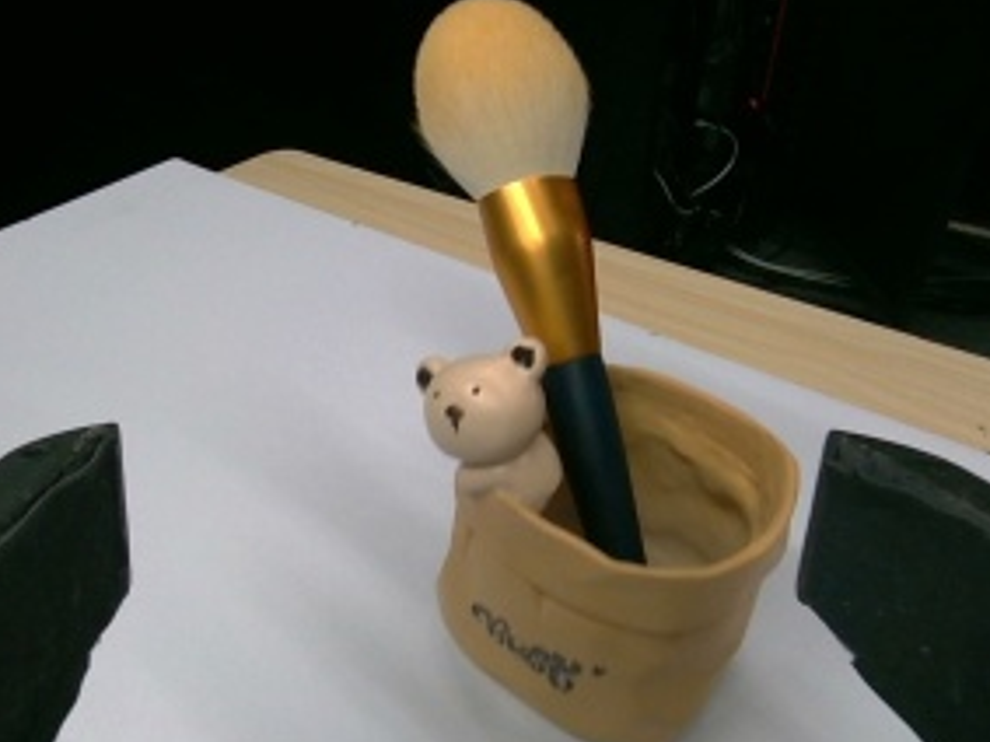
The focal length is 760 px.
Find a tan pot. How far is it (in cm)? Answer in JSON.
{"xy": [606, 635], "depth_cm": 17.0}
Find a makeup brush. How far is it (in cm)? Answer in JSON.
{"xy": [498, 75], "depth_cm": 18.4}
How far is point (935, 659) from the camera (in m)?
0.07
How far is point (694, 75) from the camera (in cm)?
151.6
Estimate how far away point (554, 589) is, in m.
0.17
